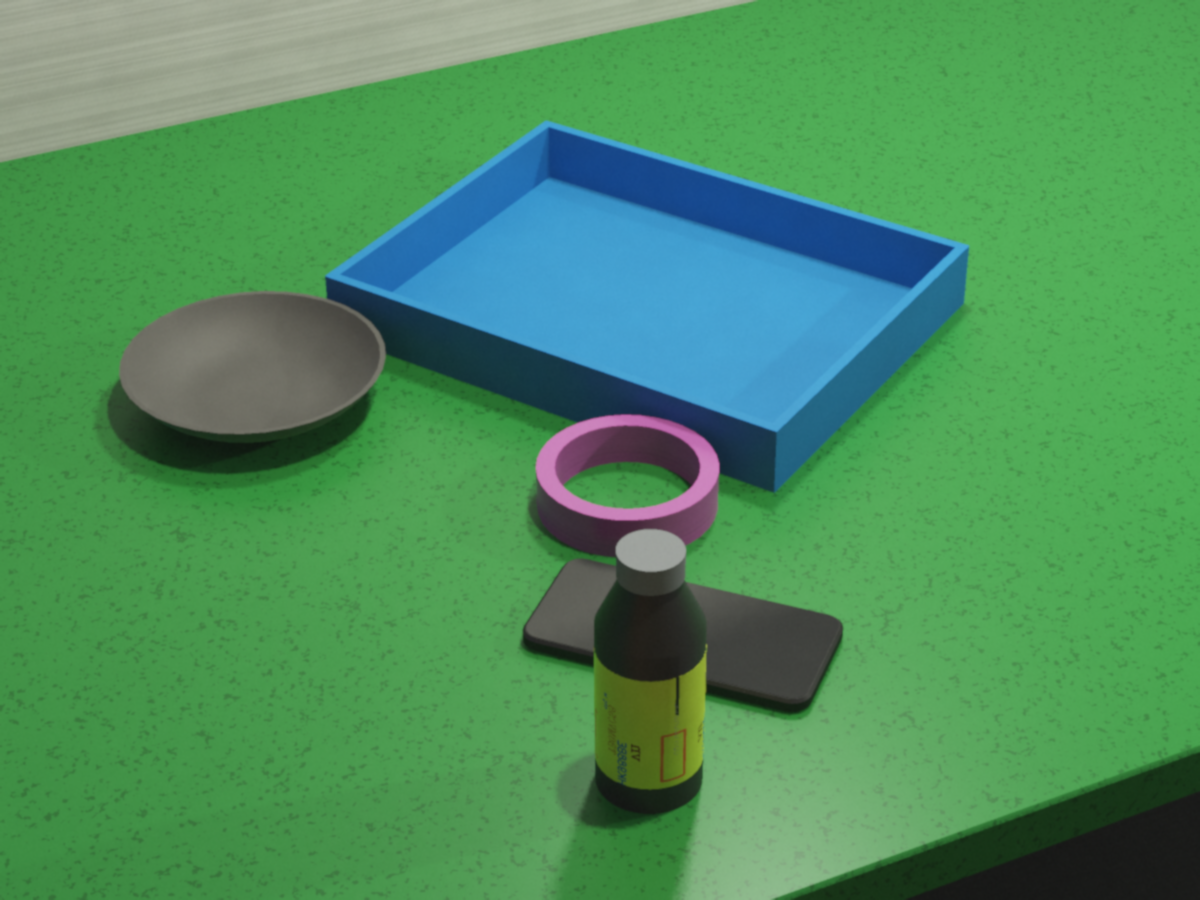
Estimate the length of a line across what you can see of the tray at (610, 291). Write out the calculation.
Real size: about 30.7 cm
Edge pixels: (394, 228), (891, 375)
Size in the image = sqrt((891 - 394)^2 + (375 - 228)^2) = 518 px
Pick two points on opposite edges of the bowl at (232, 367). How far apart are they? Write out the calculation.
Real size: about 14.5 cm
Edge pixels: (119, 375), (384, 358)
Size in the image = sqrt((384 - 119)^2 + (375 - 358)^2) = 266 px
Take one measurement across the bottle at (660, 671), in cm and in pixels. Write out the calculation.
Real size: about 4.8 cm
Edge pixels: (594, 671), (705, 671)
Size in the image = 705 - 594 = 111 px
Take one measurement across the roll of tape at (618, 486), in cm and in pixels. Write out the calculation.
Real size: about 9.3 cm
Edge pixels: (536, 486), (717, 486)
Size in the image = 717 - 536 = 181 px
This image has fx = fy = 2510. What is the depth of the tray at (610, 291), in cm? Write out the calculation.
Depth = focal length * real size / size in the image = 2510 * 30.7 / 518 = 148.8 cm
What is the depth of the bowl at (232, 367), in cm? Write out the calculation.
Depth = focal length * real size / size in the image = 2510 * 14.5 / 266 = 136.8 cm
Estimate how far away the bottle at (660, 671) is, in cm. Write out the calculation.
Depth = focal length * real size / size in the image = 2510 * 4.8 / 111 = 108.5 cm
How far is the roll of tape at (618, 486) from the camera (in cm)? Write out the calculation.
Depth = focal length * real size / size in the image = 2510 * 9.3 / 181 = 129.0 cm
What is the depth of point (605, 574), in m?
1.259
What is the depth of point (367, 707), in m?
1.188
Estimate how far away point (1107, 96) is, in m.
1.708
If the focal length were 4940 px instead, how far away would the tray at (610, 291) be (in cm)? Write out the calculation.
Depth = focal length * real size / size in the image = 4940 * 30.7 / 518 = 292.8 cm
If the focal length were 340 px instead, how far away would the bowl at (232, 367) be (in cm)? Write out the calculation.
Depth = focal length * real size / size in the image = 340 * 14.5 / 266 = 18.5 cm
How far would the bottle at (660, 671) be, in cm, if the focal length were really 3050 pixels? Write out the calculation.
Depth = focal length * real size / size in the image = 3050 * 4.8 / 111 = 131.9 cm
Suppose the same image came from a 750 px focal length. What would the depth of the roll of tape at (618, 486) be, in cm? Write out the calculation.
Depth = focal length * real size / size in the image = 750 * 9.3 / 181 = 38.5 cm
